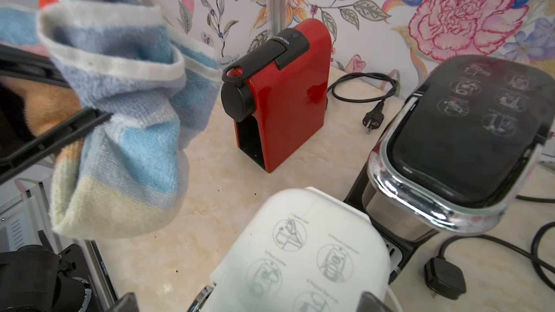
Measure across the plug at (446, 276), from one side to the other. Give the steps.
Real span ≈ 4.7 cm
Edges: (437, 293), (453, 264)
Span in the image = √((453 − 437)² + (293 − 264)²) = 33 px
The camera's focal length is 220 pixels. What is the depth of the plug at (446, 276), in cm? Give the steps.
Distance = focal length × real span ÷ span in the image = 220 × 4.7 ÷ 33 = 31.3 cm
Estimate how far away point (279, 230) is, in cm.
15.7
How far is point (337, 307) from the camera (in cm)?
12.8
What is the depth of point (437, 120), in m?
0.194
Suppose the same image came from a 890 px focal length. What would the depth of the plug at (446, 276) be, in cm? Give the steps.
Distance = focal length × real span ÷ span in the image = 890 × 4.7 ÷ 33 = 126.8 cm
